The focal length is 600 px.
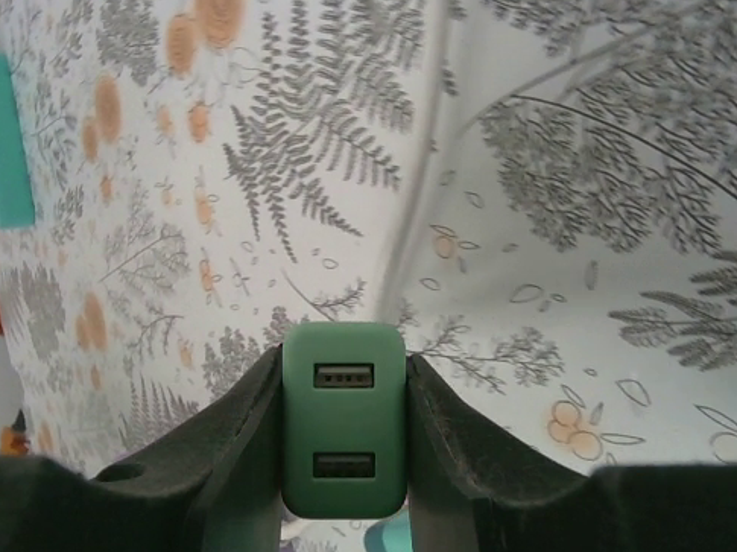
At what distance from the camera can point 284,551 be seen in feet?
0.980

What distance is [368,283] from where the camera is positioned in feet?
0.726

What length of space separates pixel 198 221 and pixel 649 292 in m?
0.229

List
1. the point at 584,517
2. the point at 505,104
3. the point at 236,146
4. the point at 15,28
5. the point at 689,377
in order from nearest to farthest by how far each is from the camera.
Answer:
the point at 584,517 → the point at 689,377 → the point at 505,104 → the point at 236,146 → the point at 15,28

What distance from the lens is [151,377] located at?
39.5 cm

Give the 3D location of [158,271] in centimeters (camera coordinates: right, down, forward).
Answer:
(-12.6, -0.3, 35.6)

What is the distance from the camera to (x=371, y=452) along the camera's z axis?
0.397ft

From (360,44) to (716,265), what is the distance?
0.131 metres

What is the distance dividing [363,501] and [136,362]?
332 millimetres

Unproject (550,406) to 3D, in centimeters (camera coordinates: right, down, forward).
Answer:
(5.3, 3.8, 17.3)

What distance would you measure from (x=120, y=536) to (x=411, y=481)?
2.48 inches

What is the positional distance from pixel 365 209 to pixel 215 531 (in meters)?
0.163

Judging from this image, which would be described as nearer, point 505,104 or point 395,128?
point 505,104

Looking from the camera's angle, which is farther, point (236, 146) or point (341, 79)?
point (236, 146)

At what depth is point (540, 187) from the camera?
165 mm

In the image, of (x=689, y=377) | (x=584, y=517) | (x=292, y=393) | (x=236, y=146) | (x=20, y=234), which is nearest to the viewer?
(x=584, y=517)

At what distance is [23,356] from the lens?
2.208ft

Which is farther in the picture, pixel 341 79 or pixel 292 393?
pixel 341 79

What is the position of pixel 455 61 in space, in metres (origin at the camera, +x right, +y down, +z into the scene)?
(0.025, -0.063, 0.178)

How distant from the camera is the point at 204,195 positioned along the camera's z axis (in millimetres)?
300

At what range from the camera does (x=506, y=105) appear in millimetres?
168

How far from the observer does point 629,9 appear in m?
0.140

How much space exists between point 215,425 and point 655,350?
4.35 inches
